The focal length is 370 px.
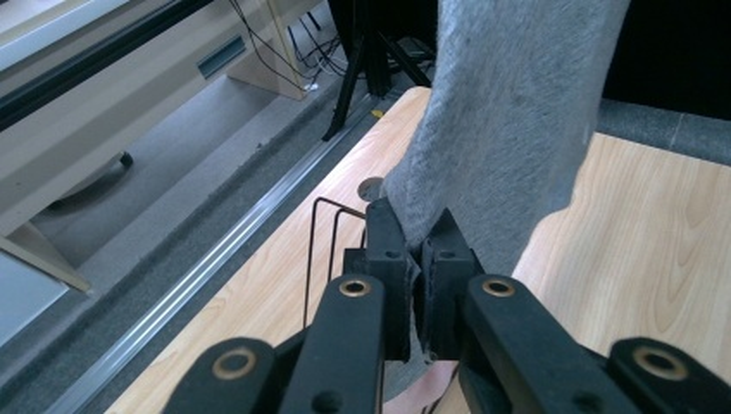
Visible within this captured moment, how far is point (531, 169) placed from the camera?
0.16m

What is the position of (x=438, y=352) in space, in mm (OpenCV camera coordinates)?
(17, 33, 83)

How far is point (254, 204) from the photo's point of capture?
1394mm

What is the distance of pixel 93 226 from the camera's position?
1478 millimetres

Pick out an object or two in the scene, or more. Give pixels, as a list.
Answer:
- wire stand (311, 245)

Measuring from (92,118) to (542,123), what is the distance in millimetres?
1344

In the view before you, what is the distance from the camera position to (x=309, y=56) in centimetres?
198.9

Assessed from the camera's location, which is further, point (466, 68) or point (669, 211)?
point (669, 211)

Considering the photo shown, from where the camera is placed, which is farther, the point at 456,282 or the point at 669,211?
the point at 669,211

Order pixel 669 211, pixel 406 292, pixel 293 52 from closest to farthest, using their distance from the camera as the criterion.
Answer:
pixel 406 292
pixel 669 211
pixel 293 52

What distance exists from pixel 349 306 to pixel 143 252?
4.970 ft

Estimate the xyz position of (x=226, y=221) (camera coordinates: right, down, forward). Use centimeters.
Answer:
(-50.5, 5.7, 136.6)

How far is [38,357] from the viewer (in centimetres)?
116.0

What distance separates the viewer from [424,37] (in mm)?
1604

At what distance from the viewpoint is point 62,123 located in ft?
3.51

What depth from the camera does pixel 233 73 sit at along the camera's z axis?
1935mm

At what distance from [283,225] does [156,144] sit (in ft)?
4.93

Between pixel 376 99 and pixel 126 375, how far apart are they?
1358mm
